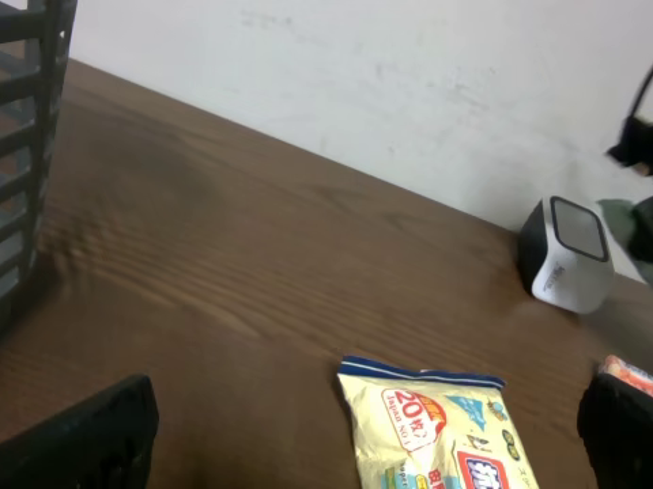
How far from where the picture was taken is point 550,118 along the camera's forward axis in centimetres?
53.6

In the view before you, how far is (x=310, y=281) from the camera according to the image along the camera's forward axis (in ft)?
1.27

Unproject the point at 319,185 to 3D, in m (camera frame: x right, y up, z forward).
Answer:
(-0.008, 0.071, 0.536)

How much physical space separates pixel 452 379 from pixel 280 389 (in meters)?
0.12

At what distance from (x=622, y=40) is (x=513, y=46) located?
0.402 ft

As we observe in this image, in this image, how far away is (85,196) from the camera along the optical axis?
38.1 centimetres

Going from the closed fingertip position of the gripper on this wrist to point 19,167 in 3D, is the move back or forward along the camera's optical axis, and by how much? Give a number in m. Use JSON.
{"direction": "forward", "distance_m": 0.112}

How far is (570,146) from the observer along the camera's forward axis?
0.55 meters

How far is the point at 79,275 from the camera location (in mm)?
314

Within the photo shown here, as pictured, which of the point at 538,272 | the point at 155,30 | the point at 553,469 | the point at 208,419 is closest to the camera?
the point at 208,419

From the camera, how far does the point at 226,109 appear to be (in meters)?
0.60

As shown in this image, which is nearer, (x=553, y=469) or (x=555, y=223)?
(x=553, y=469)

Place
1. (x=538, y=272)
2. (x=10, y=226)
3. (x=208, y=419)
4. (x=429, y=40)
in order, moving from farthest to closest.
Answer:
(x=429, y=40), (x=538, y=272), (x=208, y=419), (x=10, y=226)

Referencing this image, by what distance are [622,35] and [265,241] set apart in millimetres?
465

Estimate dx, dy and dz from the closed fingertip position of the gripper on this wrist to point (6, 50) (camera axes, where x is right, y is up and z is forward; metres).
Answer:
(-0.130, 0.109, 0.084)

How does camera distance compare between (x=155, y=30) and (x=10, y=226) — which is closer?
(x=10, y=226)

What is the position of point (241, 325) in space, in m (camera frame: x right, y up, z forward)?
(-0.060, -0.058, 0.323)

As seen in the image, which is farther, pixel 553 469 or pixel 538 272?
pixel 538 272

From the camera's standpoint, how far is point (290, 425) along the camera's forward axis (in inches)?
10.66

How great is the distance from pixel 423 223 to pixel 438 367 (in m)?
0.24

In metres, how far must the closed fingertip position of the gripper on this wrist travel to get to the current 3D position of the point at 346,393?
0.19

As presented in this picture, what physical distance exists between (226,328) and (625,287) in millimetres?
577

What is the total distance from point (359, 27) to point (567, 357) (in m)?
0.43

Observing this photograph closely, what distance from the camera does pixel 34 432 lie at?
7.3cm

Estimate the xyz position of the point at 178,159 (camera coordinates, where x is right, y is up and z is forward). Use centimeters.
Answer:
(-15.4, 8.9, 47.6)

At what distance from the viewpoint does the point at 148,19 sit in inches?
21.93

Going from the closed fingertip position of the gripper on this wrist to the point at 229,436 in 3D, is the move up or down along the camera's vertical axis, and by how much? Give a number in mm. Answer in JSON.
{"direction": "down", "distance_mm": 75}
